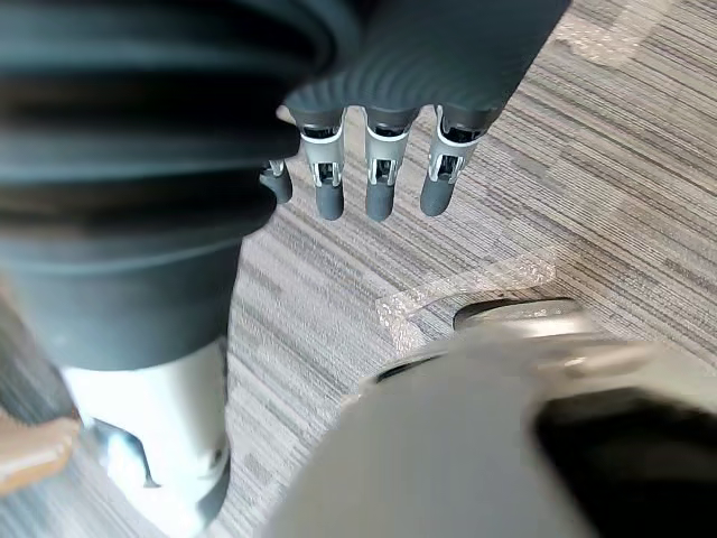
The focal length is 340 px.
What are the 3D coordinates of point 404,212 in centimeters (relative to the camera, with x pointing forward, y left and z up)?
(62.8, -10.3, 13.0)

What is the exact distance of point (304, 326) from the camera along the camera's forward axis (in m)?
0.665

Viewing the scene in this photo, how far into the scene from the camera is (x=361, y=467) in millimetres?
126

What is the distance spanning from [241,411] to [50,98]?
0.733m

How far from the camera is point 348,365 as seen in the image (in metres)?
0.634

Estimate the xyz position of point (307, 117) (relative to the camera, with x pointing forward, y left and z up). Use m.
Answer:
(0.108, 0.013, 0.053)

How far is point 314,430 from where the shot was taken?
0.645m

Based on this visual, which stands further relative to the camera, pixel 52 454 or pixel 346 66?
pixel 52 454

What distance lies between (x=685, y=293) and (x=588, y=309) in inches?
5.34

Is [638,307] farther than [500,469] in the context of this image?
Yes

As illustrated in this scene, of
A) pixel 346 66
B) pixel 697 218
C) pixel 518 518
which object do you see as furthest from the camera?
pixel 697 218

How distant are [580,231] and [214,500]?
631 millimetres

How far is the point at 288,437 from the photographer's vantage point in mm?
658

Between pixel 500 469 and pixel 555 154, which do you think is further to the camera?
pixel 555 154

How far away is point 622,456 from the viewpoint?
0.158 metres

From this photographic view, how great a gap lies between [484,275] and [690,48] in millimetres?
497

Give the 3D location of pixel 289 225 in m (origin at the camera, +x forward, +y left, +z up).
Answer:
(0.693, 0.123, 0.116)

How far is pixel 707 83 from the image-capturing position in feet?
1.708

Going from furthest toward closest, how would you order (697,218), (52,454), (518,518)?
(52,454) → (697,218) → (518,518)

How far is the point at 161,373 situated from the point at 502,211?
2.006 ft

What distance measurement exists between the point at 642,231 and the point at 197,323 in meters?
0.677

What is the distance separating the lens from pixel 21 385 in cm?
87.5

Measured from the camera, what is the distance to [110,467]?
7.6 cm
